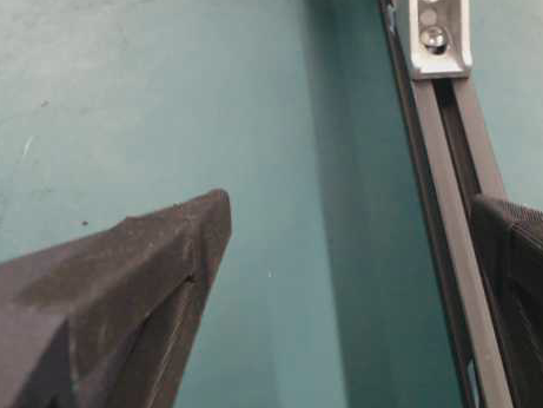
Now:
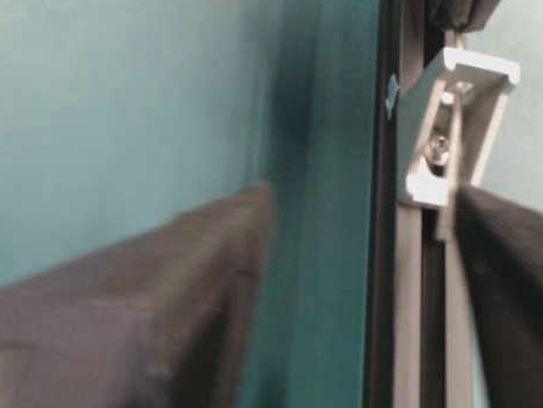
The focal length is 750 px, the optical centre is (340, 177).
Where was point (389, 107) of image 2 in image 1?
[392, 30]
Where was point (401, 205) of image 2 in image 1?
[415, 82]
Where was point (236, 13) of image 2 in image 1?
[269, 19]
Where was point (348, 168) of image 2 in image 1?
[382, 99]
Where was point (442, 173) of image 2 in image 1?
[440, 52]
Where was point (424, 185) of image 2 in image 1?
[428, 62]
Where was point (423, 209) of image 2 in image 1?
[432, 80]
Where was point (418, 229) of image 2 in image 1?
[433, 97]
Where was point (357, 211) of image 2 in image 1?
[398, 127]
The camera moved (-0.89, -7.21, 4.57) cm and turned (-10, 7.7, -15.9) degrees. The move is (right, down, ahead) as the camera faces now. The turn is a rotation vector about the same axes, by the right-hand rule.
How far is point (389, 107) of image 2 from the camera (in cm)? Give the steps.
Match in image 1: (392, 30)
Lens distortion: small
Without the rotation = (392, 30) rotated by (10, -7.7, 15.9) degrees = (351, -103)
Disparity in y = -103 - 107 = -210 px
Pixels from centre = -103 - 177 = -280 px
Depth = (focal length * move down - pixels from centre * move ahead) / disparity = (750 * (-7.21) - (-280) * 4.57) / (-210) = (-5407.5 - (-1279.6)) / (-210) = -4127.9 / (-210) = 19.7 cm
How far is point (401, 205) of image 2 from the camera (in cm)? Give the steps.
Match in image 1: (415, 82)
Lens distortion: small
Without the rotation = (415, 82) rotated by (10, -7.7, 15.9) degrees = (358, -42)
Disparity in y = -42 - 205 = -247 px
Pixels from centre = -42 - 177 = -219 px
Depth = (focal length * move down - pixels from centre * move ahead) / disparity = (750 * (-7.21) - (-219) * 4.57) / (-247) = (-5407.5 - (-1000.83)) / (-247) = -4406.67 / (-247) = 17.8 cm
